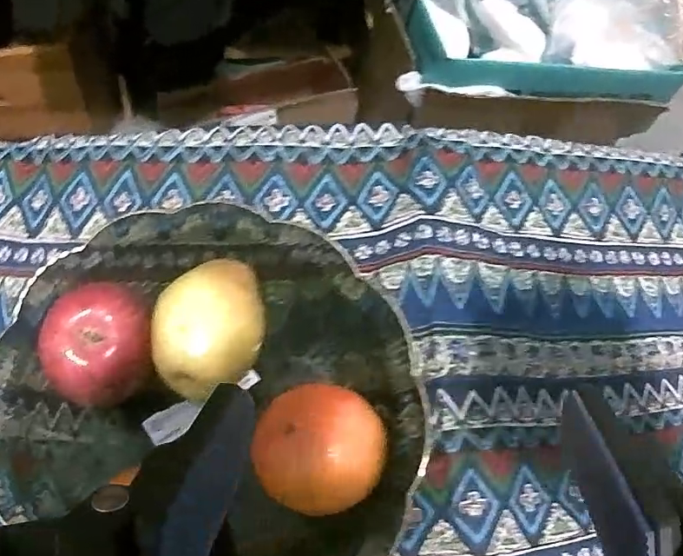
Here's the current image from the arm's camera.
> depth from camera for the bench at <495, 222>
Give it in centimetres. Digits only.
34.9
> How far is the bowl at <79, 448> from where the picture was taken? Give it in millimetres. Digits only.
278
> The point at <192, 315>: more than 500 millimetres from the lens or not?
no
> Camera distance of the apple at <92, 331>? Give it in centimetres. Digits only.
25.3
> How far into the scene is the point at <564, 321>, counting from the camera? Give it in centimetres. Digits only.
32.8
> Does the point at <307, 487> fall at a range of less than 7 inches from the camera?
no
